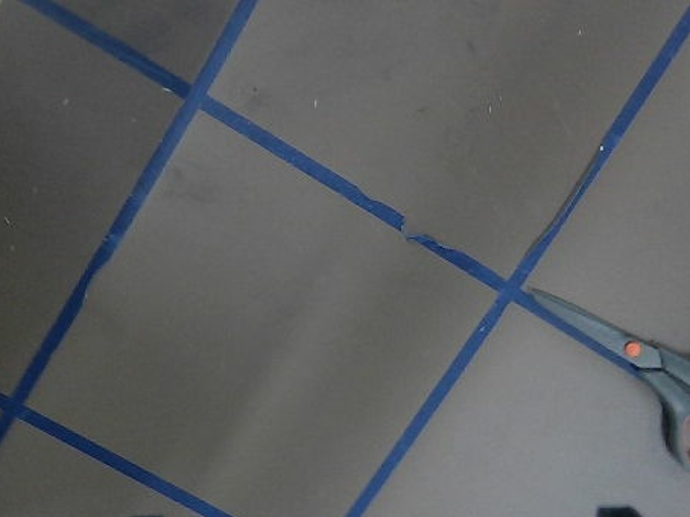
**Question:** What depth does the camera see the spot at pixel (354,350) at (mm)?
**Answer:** 472 mm

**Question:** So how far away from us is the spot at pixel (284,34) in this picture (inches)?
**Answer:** 17.0 in

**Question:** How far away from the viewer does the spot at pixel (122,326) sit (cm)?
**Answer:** 45.7 cm

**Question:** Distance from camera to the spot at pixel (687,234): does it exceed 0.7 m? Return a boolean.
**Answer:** false

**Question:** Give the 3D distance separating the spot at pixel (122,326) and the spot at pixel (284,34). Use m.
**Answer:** 0.213 m

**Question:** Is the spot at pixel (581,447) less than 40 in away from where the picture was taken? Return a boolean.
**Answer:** true

